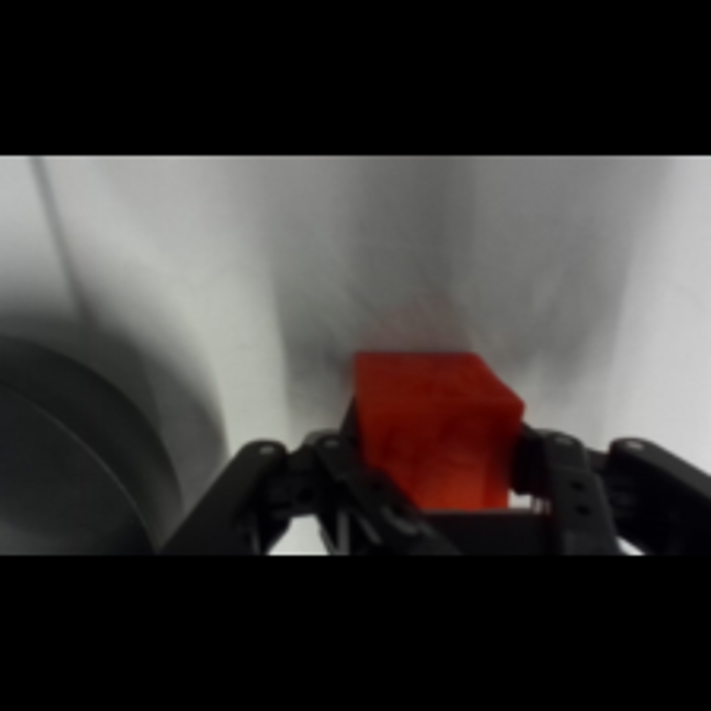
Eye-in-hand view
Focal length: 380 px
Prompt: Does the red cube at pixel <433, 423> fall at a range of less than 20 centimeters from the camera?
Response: Yes

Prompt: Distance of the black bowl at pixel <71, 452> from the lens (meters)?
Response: 0.182

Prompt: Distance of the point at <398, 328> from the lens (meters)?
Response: 0.164

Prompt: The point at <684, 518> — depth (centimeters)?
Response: 9.9

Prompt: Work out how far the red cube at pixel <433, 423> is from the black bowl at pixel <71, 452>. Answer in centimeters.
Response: 17.2

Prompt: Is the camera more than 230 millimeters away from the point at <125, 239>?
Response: No

